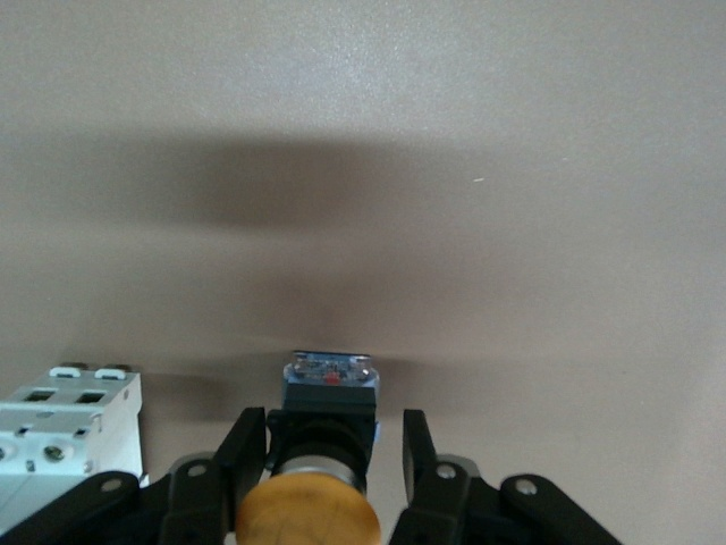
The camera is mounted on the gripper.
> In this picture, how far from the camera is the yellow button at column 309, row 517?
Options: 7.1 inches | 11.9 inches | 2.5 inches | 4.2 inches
4.2 inches
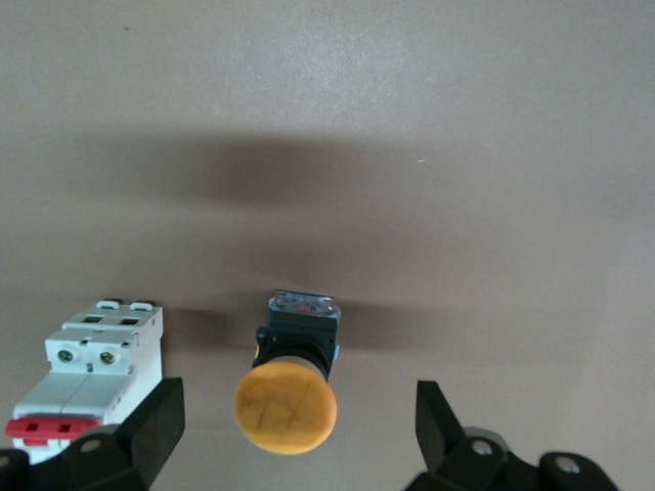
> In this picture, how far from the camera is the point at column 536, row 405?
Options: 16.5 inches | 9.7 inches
9.7 inches
